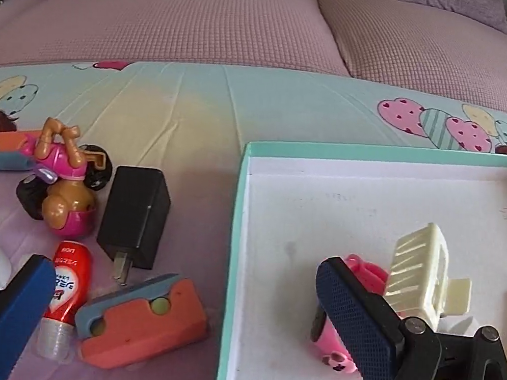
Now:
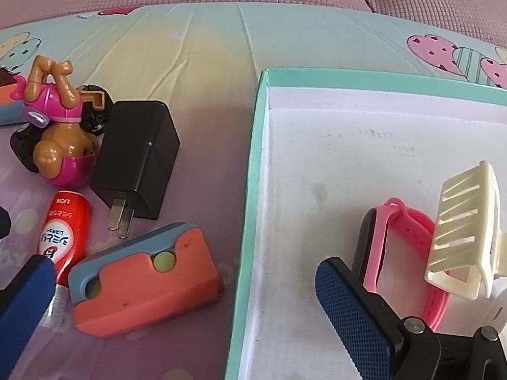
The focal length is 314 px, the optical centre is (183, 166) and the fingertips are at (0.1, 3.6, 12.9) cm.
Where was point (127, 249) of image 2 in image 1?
[127, 295]
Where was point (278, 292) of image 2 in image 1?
[256, 331]
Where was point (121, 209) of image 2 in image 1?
[122, 261]
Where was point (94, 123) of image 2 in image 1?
[93, 179]
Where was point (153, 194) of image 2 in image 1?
[149, 248]
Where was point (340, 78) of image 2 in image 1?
[313, 149]
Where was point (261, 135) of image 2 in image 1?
[243, 200]
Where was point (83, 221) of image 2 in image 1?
[86, 268]
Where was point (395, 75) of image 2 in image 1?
[363, 146]
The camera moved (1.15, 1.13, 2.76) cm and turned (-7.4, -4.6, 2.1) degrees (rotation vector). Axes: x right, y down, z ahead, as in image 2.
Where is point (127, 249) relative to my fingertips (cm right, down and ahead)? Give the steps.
Same point in image 1: (127, 295)
Lens distortion: significant, but it mostly cancels in the depth
Without the rotation = (127, 295) rotated by (7.4, 4.6, -2.1) degrees = (158, 250)
Disparity in x = 158 − 127 = 31 px
Pixels from centre = 158 − 183 = -25 px
Depth = (focal length × move right − pixels from centre × move ahead) / disparity = (314 × 1.15 − (-25) × 2.76) / 31 = (361.1 − (-69)) / 31 = 430.1 / 31 = 13.9 cm
Right of the camera ≈ -2.6 cm
Down from the camera ≈ 3.8 cm
Offset = (right, down, depth) − fingertips = (-2.6, 3.8, 13.9) − (0.1, 3.6, 12.9) = (-2.7, 0.2, 1.0) cm
Between the fingers? maybe
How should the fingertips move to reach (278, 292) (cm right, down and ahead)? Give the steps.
Same point in image 1: (256, 331)
Lens distortion: too large to triangulate
Estimated depth ≈ 12.7 cm
Right of the camera ≈ 4.3 cm
Down from the camera ≈ 5.6 cm
Offset = (right, down, depth) − fingertips = (4.3, 5.6, 12.7) − (0.1, 3.6, 12.9) = (4.2, 2.0, -0.2) cm
Between the fingers? no
